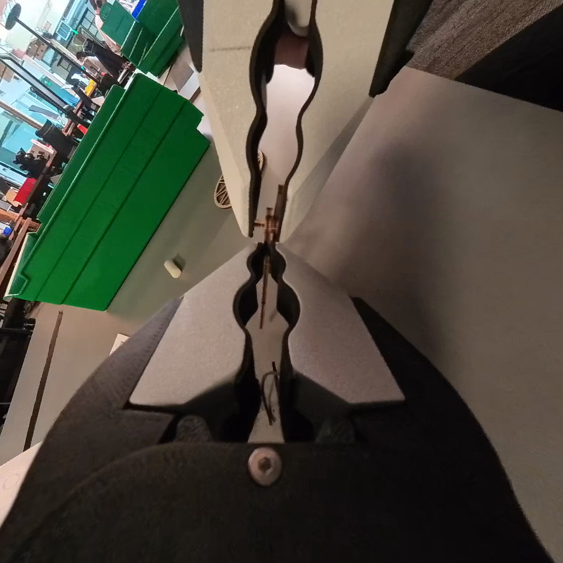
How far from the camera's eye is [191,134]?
0.33 metres

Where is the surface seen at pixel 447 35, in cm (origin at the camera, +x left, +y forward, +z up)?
(-62.7, 107.8, 93.9)

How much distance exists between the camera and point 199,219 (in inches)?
11.54

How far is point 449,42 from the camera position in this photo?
41.69 inches

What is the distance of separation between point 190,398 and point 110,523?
2.4cm

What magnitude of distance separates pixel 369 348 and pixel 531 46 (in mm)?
325

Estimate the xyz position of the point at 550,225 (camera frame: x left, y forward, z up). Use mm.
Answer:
(-99, 109, 21)

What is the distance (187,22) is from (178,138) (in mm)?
255

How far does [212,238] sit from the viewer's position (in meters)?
0.26

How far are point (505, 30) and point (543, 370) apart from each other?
1.35 meters

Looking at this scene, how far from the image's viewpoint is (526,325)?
4.09 inches

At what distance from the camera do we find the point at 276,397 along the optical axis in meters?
0.16

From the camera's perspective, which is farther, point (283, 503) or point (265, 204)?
point (265, 204)

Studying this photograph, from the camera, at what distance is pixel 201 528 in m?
0.04

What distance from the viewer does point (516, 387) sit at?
0.328 ft

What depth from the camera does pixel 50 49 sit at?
4.28 m

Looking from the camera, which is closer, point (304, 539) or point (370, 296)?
point (304, 539)

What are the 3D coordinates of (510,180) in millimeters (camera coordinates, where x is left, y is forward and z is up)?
(-96, 123, 43)

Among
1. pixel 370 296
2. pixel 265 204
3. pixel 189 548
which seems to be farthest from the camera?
pixel 265 204

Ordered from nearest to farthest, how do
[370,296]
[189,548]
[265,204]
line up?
1. [189,548]
2. [370,296]
3. [265,204]

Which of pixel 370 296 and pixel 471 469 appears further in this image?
pixel 370 296

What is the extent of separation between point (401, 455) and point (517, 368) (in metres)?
0.07

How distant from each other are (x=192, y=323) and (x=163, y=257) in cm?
25.8
